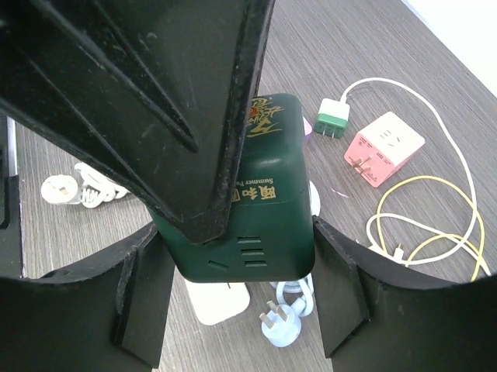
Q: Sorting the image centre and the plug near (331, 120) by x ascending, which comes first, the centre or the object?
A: The centre.
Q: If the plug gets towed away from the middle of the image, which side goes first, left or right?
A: Right.
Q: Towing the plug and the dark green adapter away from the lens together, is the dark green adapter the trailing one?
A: Yes.
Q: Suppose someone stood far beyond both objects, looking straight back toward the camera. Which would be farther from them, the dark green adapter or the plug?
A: The dark green adapter.
